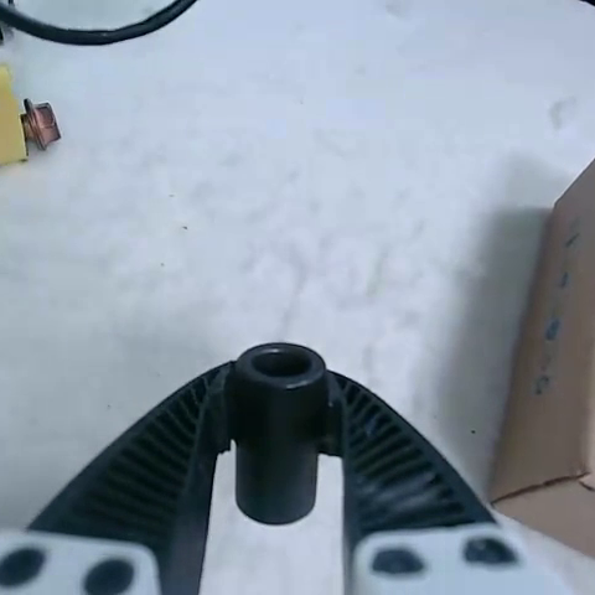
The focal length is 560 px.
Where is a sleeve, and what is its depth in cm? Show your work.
Pixel: (277, 434)
Edge pixels: (272, 523), (283, 344)
Apparent span = sqrt((283 - 272)**2 + (523 - 344)**2) = 179 px
Actual span ~ 4.2 cm
Distance from the camera = focal length * actual span / apparent span = 560 * 4.2 / 179 = 13.1 cm
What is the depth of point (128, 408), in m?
0.189
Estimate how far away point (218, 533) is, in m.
0.175
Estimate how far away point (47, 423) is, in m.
0.182
